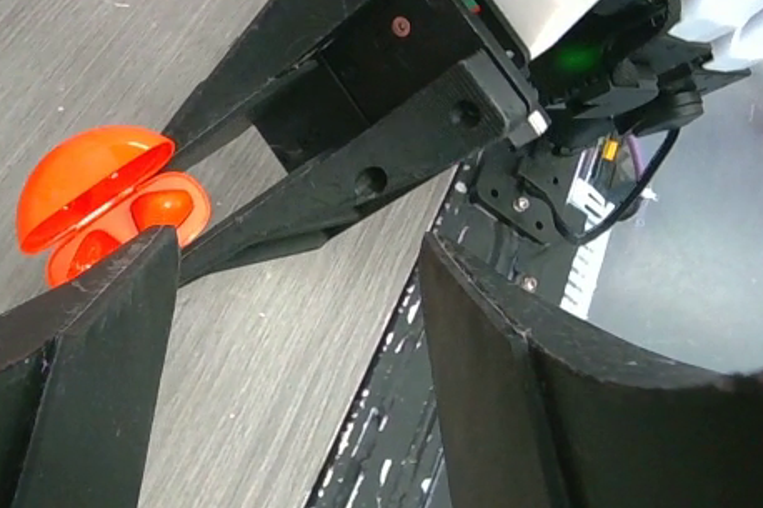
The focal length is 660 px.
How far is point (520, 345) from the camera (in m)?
0.08
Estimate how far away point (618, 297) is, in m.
0.46
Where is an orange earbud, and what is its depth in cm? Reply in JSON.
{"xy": [162, 207], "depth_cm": 17.6}
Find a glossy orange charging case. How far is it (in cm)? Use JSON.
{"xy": [84, 197], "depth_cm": 16.3}
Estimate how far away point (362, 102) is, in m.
0.21
